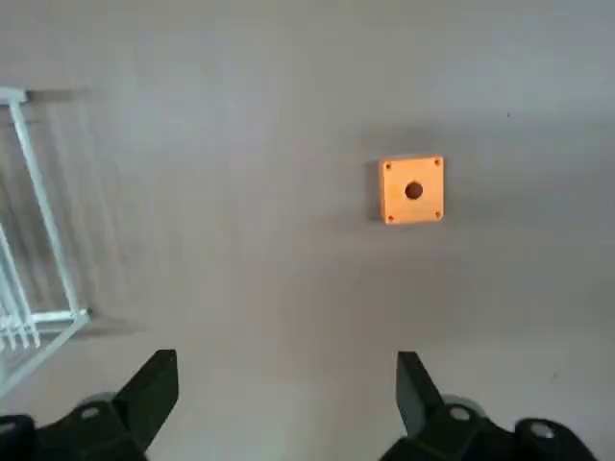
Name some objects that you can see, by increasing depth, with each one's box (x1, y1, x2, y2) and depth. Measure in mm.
orange square box: [379, 157, 444, 225]; 461 mm
white wire rack: [0, 87, 89, 398]; 518 mm

